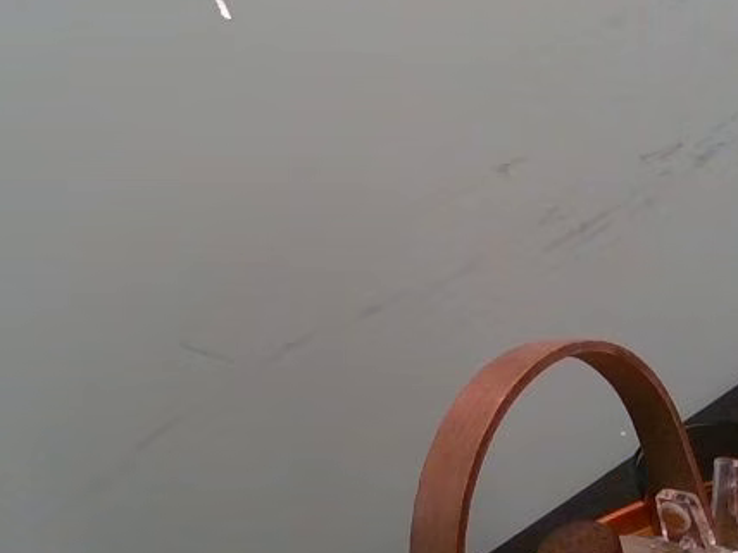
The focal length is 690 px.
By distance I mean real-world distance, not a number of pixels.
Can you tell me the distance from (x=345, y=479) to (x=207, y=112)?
0.747ft

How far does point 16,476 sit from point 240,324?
14.5 cm

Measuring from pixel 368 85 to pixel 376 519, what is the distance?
26.3 cm

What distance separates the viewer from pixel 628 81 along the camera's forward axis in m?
0.422

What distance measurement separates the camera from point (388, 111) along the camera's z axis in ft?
1.270

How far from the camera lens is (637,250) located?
0.443m

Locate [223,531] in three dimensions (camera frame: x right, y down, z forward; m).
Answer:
(-0.087, 0.152, 0.404)

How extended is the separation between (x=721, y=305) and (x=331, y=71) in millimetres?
313

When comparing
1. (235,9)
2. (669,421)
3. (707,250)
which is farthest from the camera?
(707,250)

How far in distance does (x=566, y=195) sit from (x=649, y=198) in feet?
0.202

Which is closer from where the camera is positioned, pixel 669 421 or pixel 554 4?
pixel 669 421

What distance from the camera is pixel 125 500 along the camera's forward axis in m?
0.387

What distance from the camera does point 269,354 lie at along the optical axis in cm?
39.3

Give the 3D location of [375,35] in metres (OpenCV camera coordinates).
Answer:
(0.004, -0.130, 0.377)

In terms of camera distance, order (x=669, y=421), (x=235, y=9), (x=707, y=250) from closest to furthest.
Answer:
(x=669, y=421)
(x=235, y=9)
(x=707, y=250)

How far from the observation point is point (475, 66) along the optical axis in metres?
0.395

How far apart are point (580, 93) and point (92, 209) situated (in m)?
0.286

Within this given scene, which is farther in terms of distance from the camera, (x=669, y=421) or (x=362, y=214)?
(x=362, y=214)

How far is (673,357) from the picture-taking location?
0.466 metres

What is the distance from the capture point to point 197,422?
0.390 metres

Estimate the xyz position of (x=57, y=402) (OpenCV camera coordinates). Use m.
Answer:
(-0.166, 0.068, 0.371)

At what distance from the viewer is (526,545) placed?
433mm
